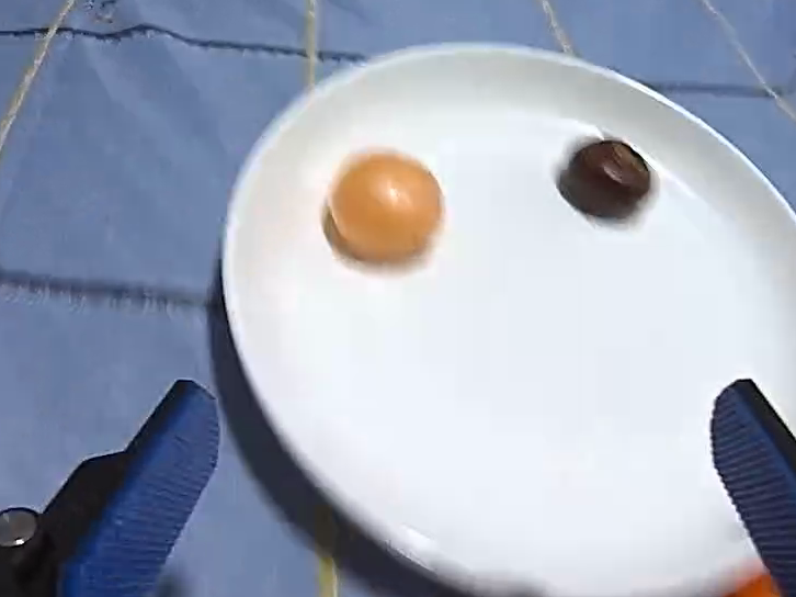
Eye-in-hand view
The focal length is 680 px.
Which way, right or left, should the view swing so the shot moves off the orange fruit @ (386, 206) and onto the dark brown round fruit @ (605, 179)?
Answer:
right
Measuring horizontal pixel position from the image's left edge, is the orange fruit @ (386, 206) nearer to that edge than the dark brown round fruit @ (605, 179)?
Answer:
yes
